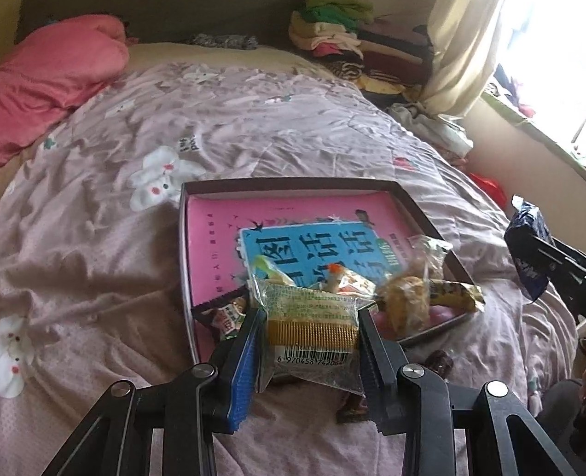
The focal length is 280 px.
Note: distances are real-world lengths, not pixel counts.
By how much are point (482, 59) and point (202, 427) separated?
6.328 feet

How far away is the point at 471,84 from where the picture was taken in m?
1.277

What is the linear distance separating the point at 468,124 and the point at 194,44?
5.947ft

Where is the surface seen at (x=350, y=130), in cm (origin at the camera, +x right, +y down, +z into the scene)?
(13.3, -25.6, 62.9)

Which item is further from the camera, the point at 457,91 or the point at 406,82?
the point at 406,82

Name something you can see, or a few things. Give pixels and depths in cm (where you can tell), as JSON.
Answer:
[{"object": "clear-wrapped cake snack", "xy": [313, 324]}, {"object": "blue pack", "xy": [527, 223], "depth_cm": 14.2}, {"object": "pink floral quilt", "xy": [87, 251], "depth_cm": 21.2}, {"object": "yellow-and-black packet", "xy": [437, 297], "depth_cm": 26.6}, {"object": "small dark packet", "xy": [225, 317], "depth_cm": 20.1}, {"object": "shallow box", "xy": [290, 187], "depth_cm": 35.5}]

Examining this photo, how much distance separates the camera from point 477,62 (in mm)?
1186

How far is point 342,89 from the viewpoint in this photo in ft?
2.984

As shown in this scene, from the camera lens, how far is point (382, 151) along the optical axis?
559 millimetres

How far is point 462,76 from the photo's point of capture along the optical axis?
1293 mm

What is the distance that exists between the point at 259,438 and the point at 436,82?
1940 mm

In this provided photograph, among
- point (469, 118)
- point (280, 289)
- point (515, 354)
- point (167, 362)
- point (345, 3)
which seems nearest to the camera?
point (280, 289)

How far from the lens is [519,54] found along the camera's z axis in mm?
1351

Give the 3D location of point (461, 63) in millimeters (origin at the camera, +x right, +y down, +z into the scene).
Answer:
(1005, -1075, 1263)

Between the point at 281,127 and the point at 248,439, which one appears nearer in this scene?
the point at 248,439

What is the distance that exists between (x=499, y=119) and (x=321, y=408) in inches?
75.70

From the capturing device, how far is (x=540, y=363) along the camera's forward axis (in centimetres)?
24.5

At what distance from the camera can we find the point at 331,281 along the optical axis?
245 millimetres
